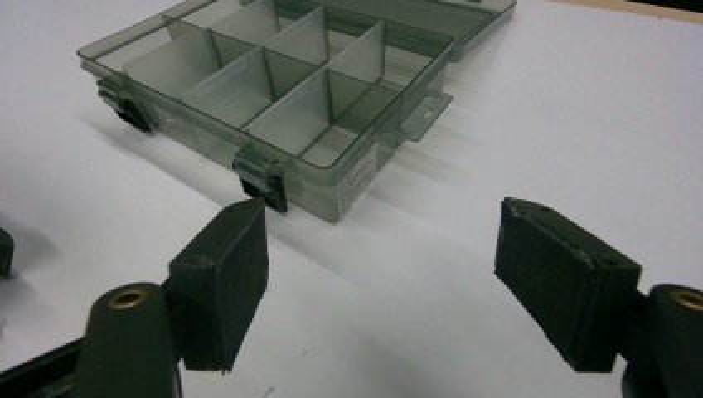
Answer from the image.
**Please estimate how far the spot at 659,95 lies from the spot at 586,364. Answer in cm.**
24.9

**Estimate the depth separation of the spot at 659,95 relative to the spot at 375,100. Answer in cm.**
4.4

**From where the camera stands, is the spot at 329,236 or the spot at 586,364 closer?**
spot at 586,364

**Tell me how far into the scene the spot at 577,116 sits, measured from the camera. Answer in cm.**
22.4

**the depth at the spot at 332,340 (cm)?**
14.5

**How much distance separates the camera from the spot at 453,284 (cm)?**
15.8

